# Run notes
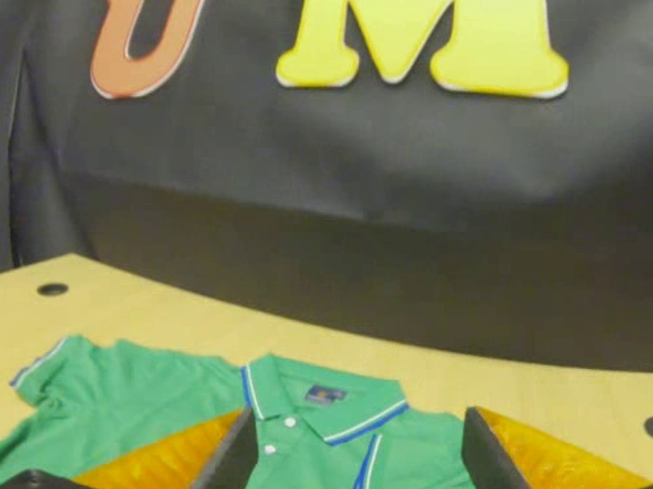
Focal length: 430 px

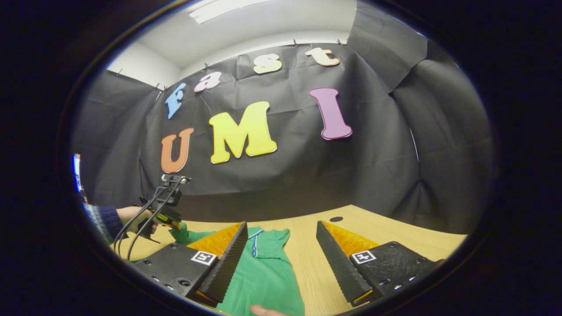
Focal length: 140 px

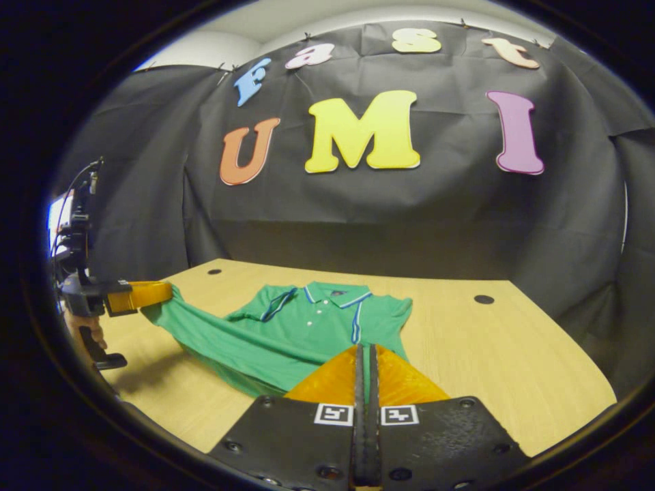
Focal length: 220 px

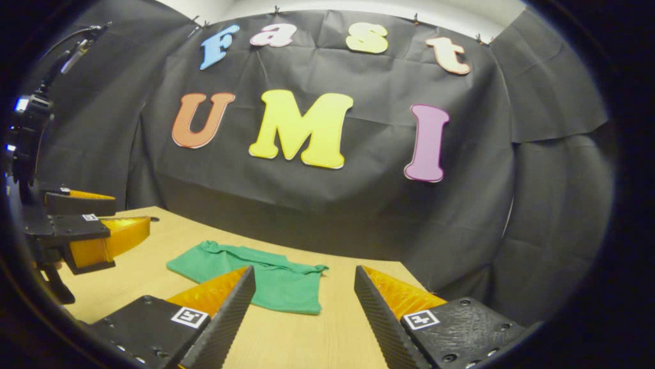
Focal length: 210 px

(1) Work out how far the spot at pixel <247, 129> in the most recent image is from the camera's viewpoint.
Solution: Approximately 722 millimeters
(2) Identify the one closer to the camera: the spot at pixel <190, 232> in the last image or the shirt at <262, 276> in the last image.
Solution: The shirt at <262, 276> in the last image
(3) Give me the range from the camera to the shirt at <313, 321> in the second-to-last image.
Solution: Approximately 405 millimeters
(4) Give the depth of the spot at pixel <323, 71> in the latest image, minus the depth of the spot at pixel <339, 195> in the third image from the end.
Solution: 125 millimeters
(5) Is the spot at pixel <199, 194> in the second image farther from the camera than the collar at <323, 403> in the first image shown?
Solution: Yes
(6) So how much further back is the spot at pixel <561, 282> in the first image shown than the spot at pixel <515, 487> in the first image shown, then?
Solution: Approximately 335 millimeters
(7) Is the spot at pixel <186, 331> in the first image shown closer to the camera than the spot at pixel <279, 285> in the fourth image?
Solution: No
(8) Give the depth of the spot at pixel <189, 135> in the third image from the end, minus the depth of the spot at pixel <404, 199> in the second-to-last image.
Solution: 163 millimeters
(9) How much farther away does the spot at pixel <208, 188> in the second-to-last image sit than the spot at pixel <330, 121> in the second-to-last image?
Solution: Approximately 240 millimeters
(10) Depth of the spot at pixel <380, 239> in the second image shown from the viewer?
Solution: Approximately 244 millimeters
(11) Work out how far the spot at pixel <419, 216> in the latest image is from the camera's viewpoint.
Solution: Approximately 675 millimeters
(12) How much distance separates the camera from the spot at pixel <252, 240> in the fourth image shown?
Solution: Approximately 719 millimeters
